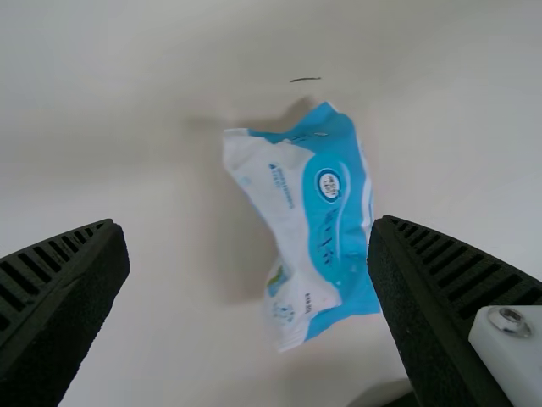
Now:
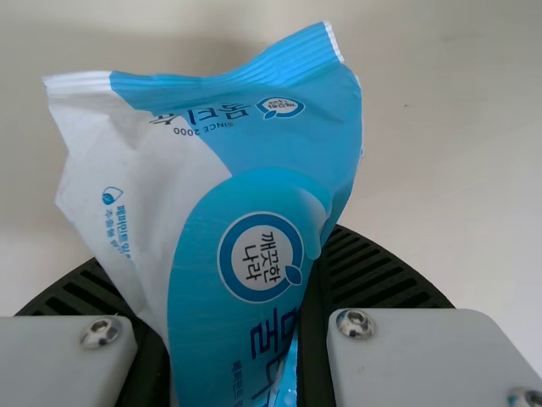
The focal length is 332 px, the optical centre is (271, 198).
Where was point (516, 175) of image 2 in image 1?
[500, 62]
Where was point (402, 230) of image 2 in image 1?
[433, 121]
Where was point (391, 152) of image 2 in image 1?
[410, 73]
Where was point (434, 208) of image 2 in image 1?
[450, 101]
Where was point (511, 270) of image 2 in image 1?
[517, 128]
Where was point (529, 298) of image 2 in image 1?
[537, 143]
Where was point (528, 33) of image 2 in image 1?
out of view
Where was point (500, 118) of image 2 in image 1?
[477, 27]
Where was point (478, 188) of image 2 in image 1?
[476, 79]
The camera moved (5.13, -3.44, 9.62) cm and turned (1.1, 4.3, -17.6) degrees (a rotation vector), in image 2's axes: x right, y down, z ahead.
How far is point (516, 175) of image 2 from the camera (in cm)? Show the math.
Same point in image 1: (500, 62)
Lens distortion: small
Without the rotation = (500, 62) rotated by (-1.1, -4.3, 17.6) degrees = (491, 143)
Shift in y = 143 − 175 = -32 px
Pixels from centre = 143 − 198 = -55 px
Depth = (focal length × move down − pixels from centre × move ahead) ÷ shift = (332 × (-3.44) − (-55) × 9.62) ÷ (-32) = (-1142.08 − (-529.1)) ÷ (-32) = -612.98 ÷ (-32) = 19.2 cm
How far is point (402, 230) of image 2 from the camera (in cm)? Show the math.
Same point in image 1: (433, 121)
Lens distortion: small
Without the rotation = (433, 121) rotated by (-1.1, -4.3, 17.6) degrees = (417, 177)
Shift in y = 177 − 230 = -53 px
Pixels from centre = 177 − 198 = -21 px
Depth = (focal length × move down − pixels from centre × move ahead) ÷ shift = (332 × (-3.44) − (-21) × 9.62) ÷ (-53) = (-1142.08 − (-202.02)) ÷ (-53) = -940.06 ÷ (-53) = 17.7 cm
